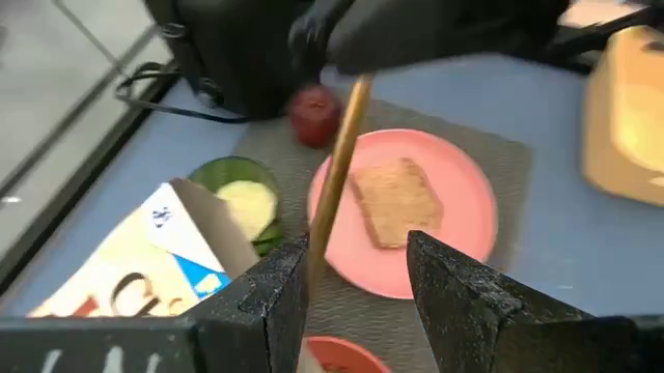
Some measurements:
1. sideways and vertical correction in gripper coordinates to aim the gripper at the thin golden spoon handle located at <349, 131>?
Left by 0.6 cm, up by 3.6 cm
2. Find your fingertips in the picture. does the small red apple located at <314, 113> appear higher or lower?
Higher
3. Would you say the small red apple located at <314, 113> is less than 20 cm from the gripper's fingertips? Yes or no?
No
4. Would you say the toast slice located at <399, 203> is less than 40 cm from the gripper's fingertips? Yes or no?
Yes
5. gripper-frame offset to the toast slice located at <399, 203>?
Right by 6.2 cm, down by 8.9 cm, forward by 25.4 cm
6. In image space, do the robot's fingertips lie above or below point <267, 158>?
Below
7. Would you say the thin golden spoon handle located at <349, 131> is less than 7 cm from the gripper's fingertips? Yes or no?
Yes
